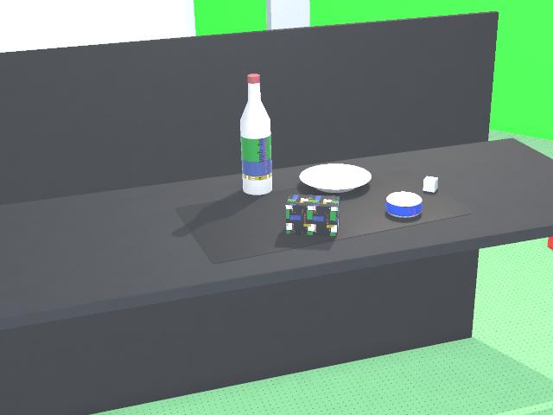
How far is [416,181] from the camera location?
2.101 meters

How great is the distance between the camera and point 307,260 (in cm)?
170.5

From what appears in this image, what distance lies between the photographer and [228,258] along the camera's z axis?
1.723 metres

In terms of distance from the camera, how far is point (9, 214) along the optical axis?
197.1 cm

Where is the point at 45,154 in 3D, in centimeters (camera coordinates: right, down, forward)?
(-62.5, -14.4, 216.8)

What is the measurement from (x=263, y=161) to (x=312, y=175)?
174mm

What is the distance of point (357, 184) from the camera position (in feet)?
6.814

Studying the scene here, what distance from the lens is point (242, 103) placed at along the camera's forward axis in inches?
89.74

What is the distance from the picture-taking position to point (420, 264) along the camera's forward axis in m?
2.677

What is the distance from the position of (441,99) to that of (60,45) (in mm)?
3557

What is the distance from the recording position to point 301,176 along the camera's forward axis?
6.873ft

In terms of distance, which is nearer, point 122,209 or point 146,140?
point 122,209

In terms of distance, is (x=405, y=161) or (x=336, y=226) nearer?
(x=336, y=226)

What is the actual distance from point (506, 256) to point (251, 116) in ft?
6.084

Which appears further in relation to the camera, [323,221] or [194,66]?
[194,66]

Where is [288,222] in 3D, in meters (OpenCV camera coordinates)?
(0.026, 0.034, 1.814)

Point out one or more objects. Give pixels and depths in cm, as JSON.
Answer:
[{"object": "plate", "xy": [335, 177], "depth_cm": 213.3}, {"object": "bottle", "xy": [256, 142], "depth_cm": 198.9}]

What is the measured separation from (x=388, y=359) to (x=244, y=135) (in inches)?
44.58
